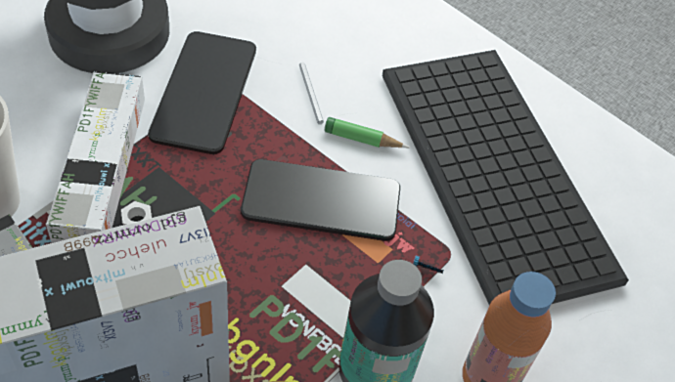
Compare the depth of the box near (97, 157) and the spot at (493, 21); which is closer to the camera?
It looks like the box near (97, 157) is nearer.
Compare the depth of the spot at (662, 312) and the spot at (421, 73); which is closer to the camera?
It looks like the spot at (662, 312) is nearer.
Compare the depth of the marker near (361, 134) and the spot at (202, 221); which is closer to the camera?
It looks like the spot at (202, 221) is nearer.
Compare the depth of the spot at (157, 251) and the spot at (53, 48); which is closer to the camera?
It looks like the spot at (157, 251) is nearer.
Looking at this photo, what's the depth of the spot at (462, 345) in mm?
778 millimetres.
How far would I have to move to get from the box near (97, 157) to the marker near (361, 134) in a straight line in mm?
Roughly 254 millimetres.
Taking depth into account, what's the distance between the spot at (421, 73) and the spot at (662, 312) in mm?
I'd say 335 millimetres.
I'm wondering how far the spot at (53, 48) is from the spot at (493, 21). (in mm)
1478 millimetres or so.
